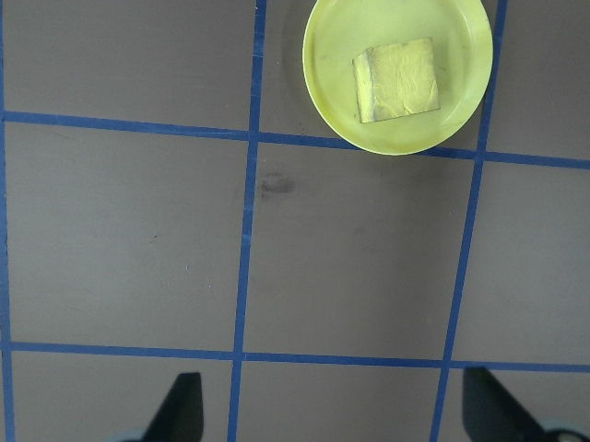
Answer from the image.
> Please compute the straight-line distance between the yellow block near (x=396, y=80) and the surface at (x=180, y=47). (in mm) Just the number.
205
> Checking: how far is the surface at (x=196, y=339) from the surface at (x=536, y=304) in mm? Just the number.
382
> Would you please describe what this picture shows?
A yellow block-like object rests on a round yellow plate on a grey-brown surface with blue grid lines, with the dark tips of an open gripper at the bottom edge.
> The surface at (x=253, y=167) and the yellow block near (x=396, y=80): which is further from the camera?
surface at (x=253, y=167)
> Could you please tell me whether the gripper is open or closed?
Open, with nothing held
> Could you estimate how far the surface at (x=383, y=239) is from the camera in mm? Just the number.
455
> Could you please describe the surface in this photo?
It is a flat, grey-brown surface marked with a grid of blue lines.
